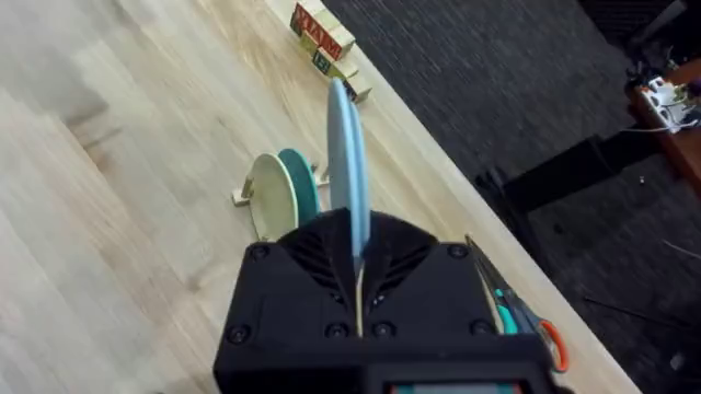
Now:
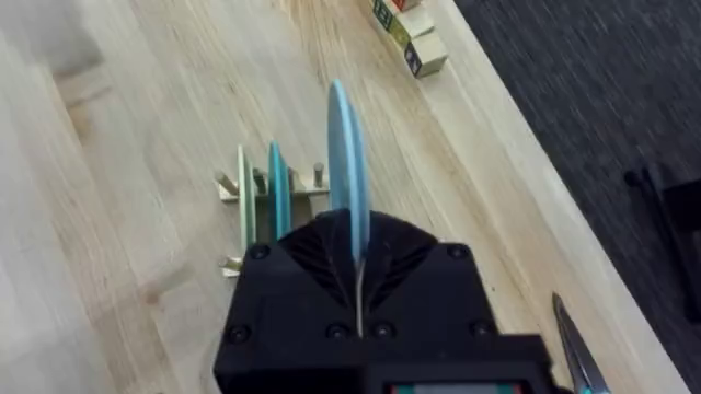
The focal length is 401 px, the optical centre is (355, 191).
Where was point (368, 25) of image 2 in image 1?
[310, 71]
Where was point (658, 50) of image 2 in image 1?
[477, 84]
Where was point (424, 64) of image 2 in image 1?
[358, 94]
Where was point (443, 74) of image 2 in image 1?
[367, 102]
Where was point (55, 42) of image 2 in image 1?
[60, 95]
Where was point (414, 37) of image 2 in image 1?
[348, 77]
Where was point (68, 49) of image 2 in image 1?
[74, 101]
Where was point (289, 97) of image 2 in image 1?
[267, 125]
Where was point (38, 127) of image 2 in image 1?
[61, 166]
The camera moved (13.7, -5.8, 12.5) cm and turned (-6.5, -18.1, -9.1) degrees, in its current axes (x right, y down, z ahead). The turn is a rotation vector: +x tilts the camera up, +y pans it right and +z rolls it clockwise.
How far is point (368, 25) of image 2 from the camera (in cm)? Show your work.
Same point in image 1: (310, 71)
Lens distortion: small
Without the rotation = (310, 71) rotated by (6.5, 18.1, 9.1) degrees = (463, 20)
Parallax in x = 463 - 368 = 95 px
Pixels from centre = 463 - 355 = 108 px
Depth = (focal length × move right - pixels from centre × move ahead) / parallax = (401 × 13.7 - 108 × 12.5) / 95 = (5493.7 - 1350) / 95 = 4143.7 / 95 = 43.6 cm
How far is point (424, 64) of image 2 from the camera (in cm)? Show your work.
Same point in image 1: (358, 94)
Lens distortion: small
Without the rotation = (358, 94) rotated by (6.5, 18.1, 9.1) degrees = (513, 49)
Parallax in x = 513 - 424 = 89 px
Pixels from centre = 513 - 355 = 158 px
Depth = (focal length × move right - pixels from centre × move ahead) / parallax = (401 × 13.7 - 158 × 12.5) / 89 = (5493.7 - 1975) / 89 = 3518.7 / 89 = 39.5 cm
